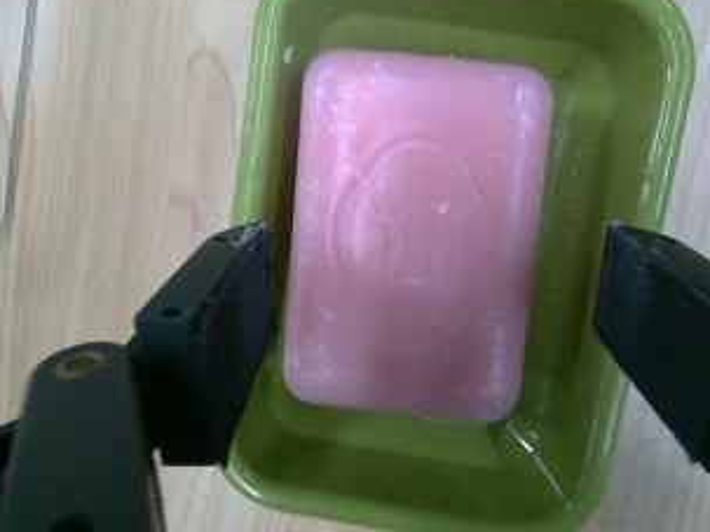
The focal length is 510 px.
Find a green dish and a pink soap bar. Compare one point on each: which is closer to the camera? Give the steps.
Green dish: at (376, 469), depth ≈ 12.7 cm
Pink soap bar: at (422, 144), depth ≈ 10.2 cm
Comparison: 10.2 < 12.7
Answer: pink soap bar
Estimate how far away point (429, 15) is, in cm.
11.5
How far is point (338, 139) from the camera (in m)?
0.103
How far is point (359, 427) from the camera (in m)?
0.137
